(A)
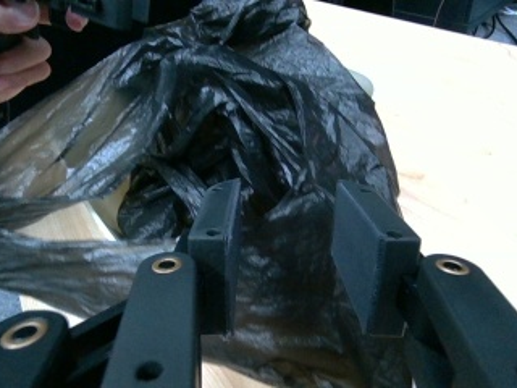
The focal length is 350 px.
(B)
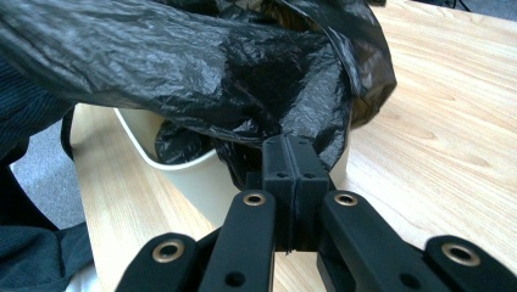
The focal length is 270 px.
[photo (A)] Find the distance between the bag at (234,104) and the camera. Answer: 16 cm.
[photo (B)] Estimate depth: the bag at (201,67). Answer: 14 cm.
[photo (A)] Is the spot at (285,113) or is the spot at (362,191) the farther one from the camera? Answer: The spot at (285,113).
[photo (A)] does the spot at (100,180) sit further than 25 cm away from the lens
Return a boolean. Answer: False
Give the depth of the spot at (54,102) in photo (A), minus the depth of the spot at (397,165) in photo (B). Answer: -9 cm.
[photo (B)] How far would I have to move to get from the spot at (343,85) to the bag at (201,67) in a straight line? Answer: 8 cm.
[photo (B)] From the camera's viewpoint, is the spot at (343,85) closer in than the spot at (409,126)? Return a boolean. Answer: True
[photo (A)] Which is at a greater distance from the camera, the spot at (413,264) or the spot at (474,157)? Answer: The spot at (474,157).
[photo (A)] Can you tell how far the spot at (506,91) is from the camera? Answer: 37 cm.
